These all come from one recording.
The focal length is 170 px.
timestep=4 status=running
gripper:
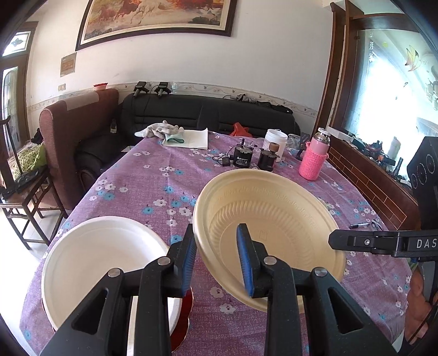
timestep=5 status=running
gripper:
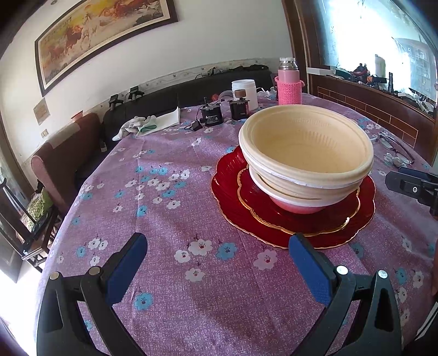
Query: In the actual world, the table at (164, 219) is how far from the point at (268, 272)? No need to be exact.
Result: 0.15 m.
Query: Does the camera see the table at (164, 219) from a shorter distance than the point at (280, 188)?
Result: Nope.
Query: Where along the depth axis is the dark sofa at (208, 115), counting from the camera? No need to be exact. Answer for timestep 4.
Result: 1.46 m.
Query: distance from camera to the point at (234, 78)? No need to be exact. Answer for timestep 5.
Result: 1.36 m.
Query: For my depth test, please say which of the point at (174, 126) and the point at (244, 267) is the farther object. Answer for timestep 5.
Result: The point at (174, 126).
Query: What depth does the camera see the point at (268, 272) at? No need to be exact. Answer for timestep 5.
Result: 0.14 m.
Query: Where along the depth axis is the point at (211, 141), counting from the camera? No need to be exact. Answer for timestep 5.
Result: 0.36 m.
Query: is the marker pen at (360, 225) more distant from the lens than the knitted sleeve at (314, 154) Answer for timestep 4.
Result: Nope.
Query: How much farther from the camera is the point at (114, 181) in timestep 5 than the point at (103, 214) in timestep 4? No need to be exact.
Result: 0.07 m.
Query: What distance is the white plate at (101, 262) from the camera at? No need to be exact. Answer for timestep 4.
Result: 0.15 m.
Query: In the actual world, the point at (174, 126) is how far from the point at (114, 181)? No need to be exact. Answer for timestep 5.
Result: 0.31 m.
